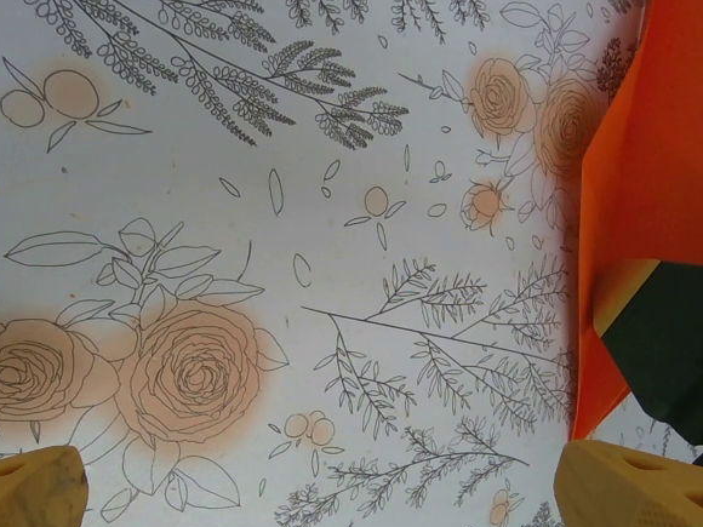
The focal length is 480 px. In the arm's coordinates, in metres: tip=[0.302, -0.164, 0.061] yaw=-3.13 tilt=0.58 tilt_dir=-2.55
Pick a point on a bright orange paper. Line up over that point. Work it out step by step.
Bright orange paper: at (643, 167)
Where the gripper would land: (231, 387)
Offset right in the picture: about 0.185 m
Offset up in the picture: about 0.068 m
Picture right, in the arm's axes = (cos(yaw), sin(yaw)) = (cos(-3.13), sin(-3.13)) = (-1.000, -0.012)
Picture up, in the arm's axes = (-sin(yaw), cos(yaw)) = (0.012, -1.000)
Move = offset right * picture right + offset up * picture up = 0.185 * (-1.000, -0.012) + 0.068 * (0.012, -1.000) = (-0.184, -0.070) m
Goal = tip + move = (0.302, -0.164) + (-0.184, -0.070) = (0.118, -0.234) m
Distance to move = sqrt((-0.184)^2 + (-0.070)^2) = 0.197 m
Lined up to begin with (within 0.02 m)? 0.197 >= 0.02, so no
